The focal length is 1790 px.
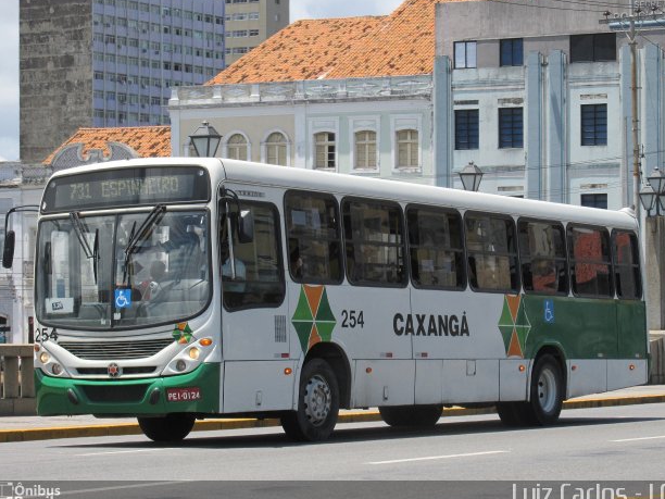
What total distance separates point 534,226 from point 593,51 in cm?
4225

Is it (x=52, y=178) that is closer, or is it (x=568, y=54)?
(x=52, y=178)

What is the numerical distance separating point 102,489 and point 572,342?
13.4 metres

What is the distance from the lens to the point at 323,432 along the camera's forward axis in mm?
20909

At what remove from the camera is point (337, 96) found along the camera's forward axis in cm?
7024

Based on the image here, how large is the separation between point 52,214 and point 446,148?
48430 millimetres

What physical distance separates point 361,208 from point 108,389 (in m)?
4.13

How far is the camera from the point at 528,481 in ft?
48.7

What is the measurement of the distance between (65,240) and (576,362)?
919cm

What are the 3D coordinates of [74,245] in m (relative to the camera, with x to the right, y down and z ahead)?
(-2.92, -0.05, 20.34)

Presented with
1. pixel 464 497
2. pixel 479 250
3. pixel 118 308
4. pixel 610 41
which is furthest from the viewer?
pixel 610 41

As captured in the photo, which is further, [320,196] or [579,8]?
[579,8]

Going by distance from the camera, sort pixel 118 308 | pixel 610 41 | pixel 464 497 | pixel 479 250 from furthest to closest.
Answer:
pixel 610 41 → pixel 479 250 → pixel 118 308 → pixel 464 497

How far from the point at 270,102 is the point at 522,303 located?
47.2 m

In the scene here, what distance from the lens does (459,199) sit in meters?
24.1

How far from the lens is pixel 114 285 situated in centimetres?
1979

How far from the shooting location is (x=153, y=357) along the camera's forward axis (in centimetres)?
1955

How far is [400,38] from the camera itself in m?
73.7

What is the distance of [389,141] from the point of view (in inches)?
2751

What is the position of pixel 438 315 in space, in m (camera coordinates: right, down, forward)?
(1.38, 0.86, 23.38)

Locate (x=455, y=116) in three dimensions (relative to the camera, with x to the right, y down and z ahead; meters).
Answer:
(4.69, -5.04, 68.19)

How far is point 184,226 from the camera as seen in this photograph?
776 inches

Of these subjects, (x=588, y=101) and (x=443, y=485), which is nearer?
(x=443, y=485)
